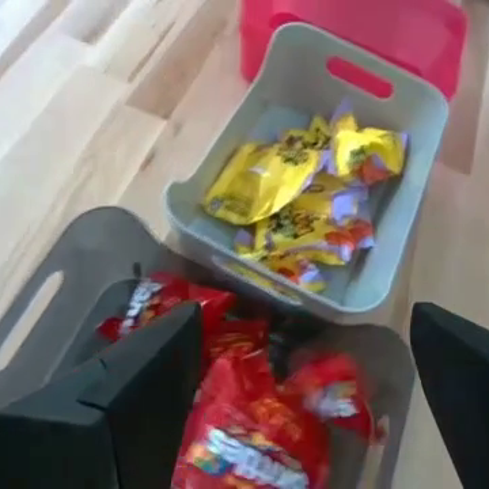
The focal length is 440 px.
- closer to TCP (the yellow candy packet at (x=266, y=174)/the crinkled red packet at (x=325, y=381)): The crinkled red packet.
